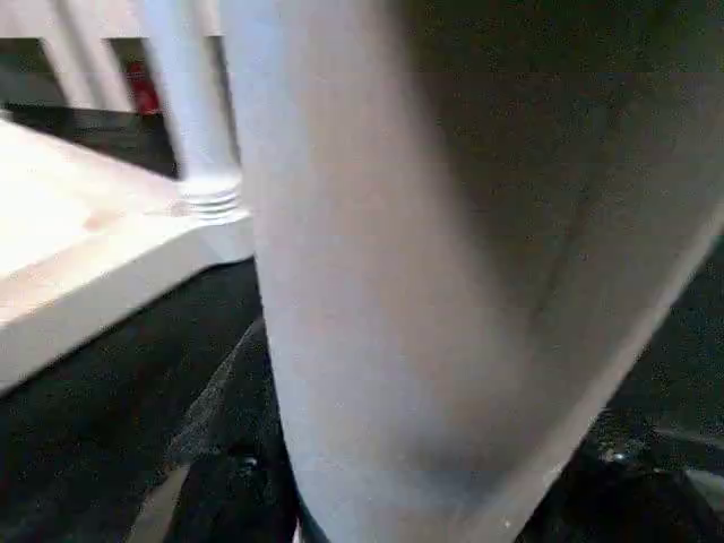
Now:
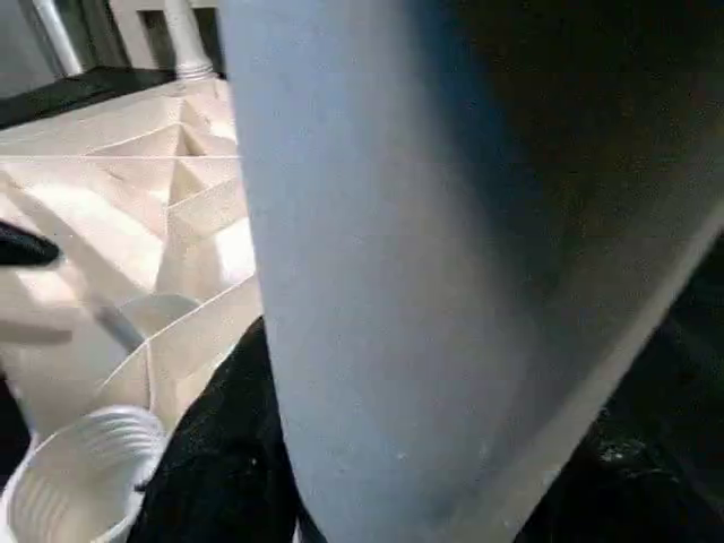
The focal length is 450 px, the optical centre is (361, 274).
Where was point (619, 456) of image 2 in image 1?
on the gripper
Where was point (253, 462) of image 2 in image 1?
on the gripper
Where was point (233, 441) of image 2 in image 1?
on the gripper
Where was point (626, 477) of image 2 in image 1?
on the gripper
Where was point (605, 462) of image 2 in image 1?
on the gripper
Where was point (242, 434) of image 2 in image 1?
on the gripper
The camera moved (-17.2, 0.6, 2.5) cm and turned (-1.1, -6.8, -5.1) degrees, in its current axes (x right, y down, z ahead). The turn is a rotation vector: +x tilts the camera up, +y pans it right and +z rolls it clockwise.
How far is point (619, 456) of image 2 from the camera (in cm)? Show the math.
In image 1: it moves with the camera, so can't triangulate
Estimated depth ≈ 6.7 cm
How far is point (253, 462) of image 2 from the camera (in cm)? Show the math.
In image 1: it moves with the camera, so can't triangulate
Estimated depth ≈ 6.9 cm
